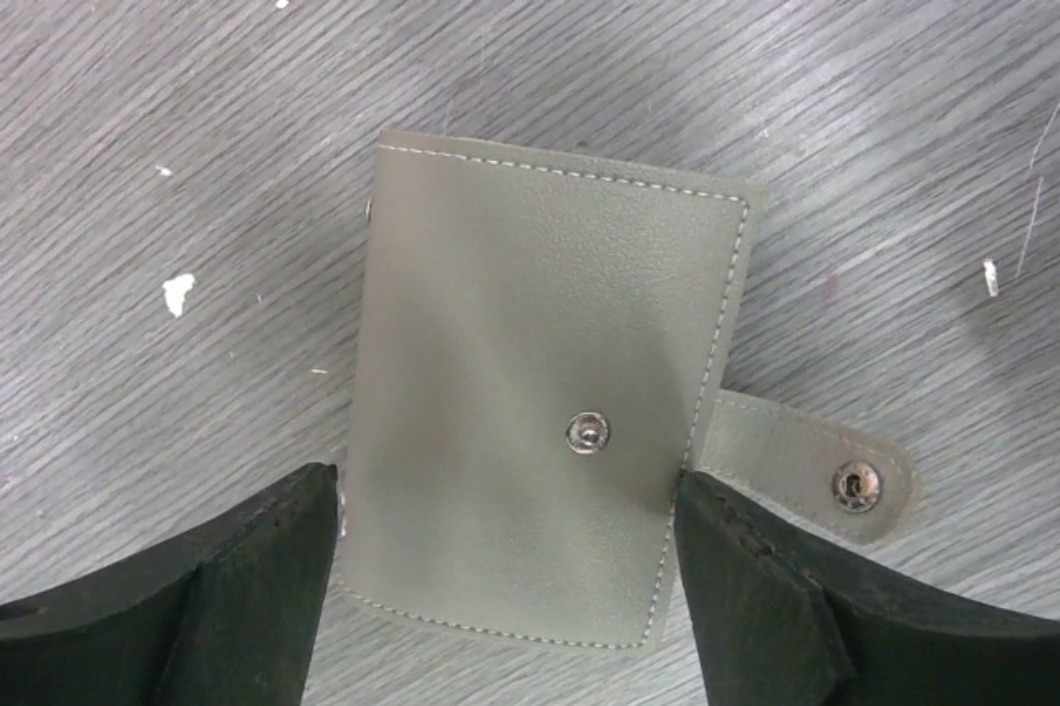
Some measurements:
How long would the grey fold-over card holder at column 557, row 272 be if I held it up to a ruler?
approximately 10.0 centimetres
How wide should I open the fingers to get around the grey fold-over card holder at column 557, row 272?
approximately 7.1 centimetres
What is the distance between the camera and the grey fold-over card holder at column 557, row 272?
approximately 13.3 centimetres
